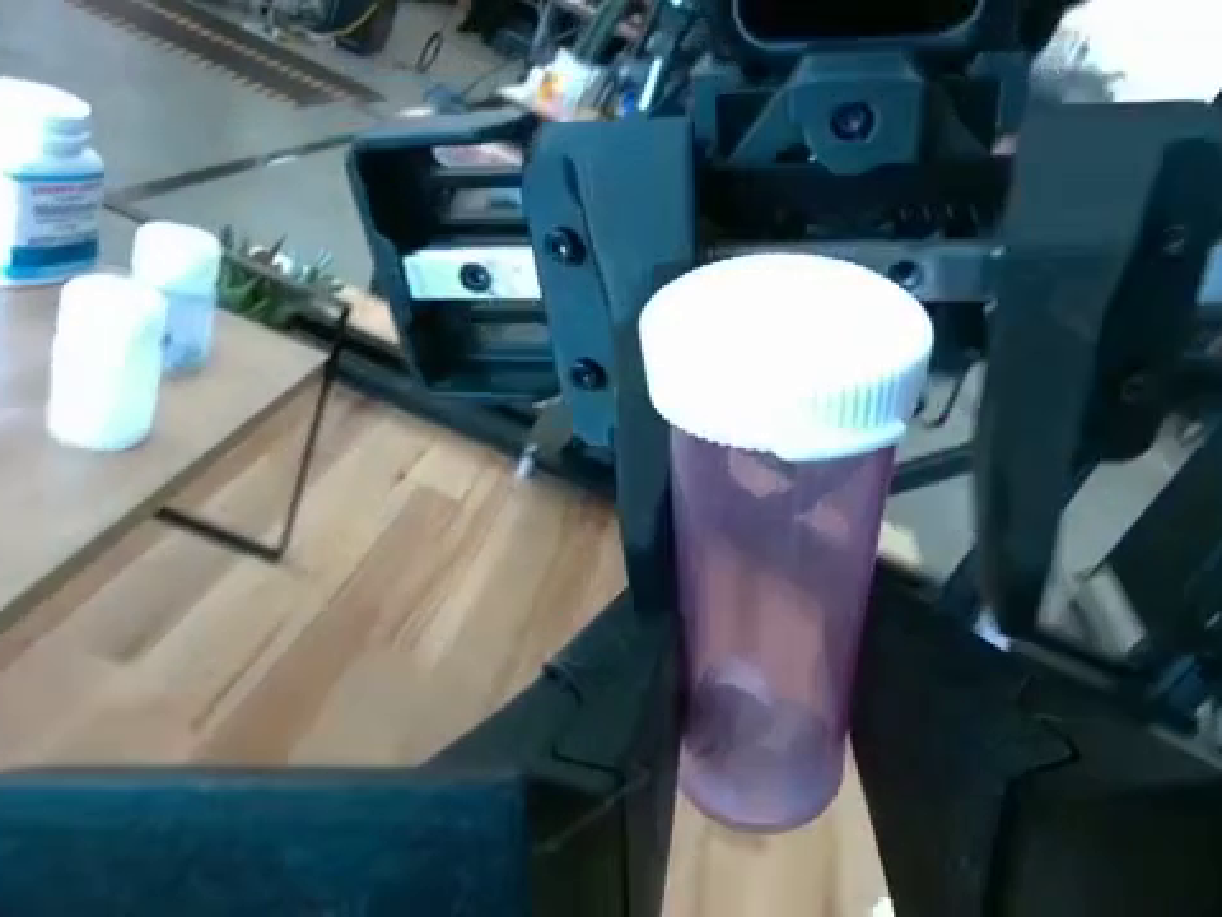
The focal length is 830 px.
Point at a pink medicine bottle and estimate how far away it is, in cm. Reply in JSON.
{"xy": [782, 334], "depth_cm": 7.9}
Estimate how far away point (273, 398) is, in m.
0.40
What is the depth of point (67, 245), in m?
0.39
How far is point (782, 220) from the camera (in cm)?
15.0
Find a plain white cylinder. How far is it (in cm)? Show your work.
Pixel: (110, 317)
Opposite edges: (99, 450), (114, 275)
Span in pixels = √((114 - 99)² + (450 - 275)²) = 176 px
Actual span ≈ 6.8 cm
Depth = focal length · actual span / span in pixels = 830 · 6.8 / 176 = 32.1 cm
